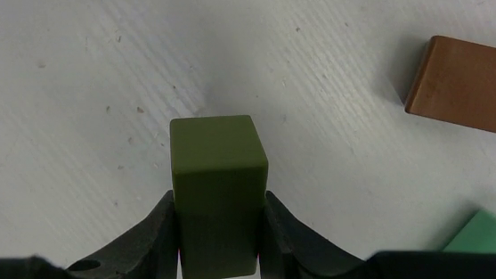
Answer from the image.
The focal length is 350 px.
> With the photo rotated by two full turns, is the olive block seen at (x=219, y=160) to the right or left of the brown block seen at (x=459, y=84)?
left
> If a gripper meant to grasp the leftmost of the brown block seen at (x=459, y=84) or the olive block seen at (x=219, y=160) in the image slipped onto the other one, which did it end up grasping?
the brown block
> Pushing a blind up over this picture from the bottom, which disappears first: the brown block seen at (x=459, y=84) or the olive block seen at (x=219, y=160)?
the olive block
